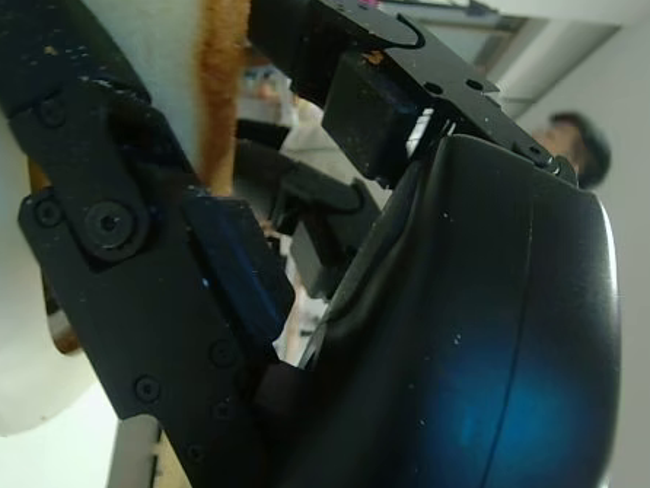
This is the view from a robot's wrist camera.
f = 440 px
depth of pixel (168,386)
Use m.

Approximately 0.072 meters.

Who's farther from the camera here, pixel (551,29) or pixel (273,437)?

Pixel (551,29).

How far away from the viewer does pixel (174,351) sit? Use m.

Approximately 0.072 meters.

For this image, is pixel (529,41) less than 1.9 meters away from the camera?

No.

What's the depth of pixel (641,404) in this frame? Use m.

Approximately 2.431 meters.

Checking: how far is pixel (260,463) from my camera right now? Use m.

Approximately 0.070 meters.

In the actual world, pixel (529,41) is how far from pixel (260,463)? Use m.

Approximately 3.990 meters.

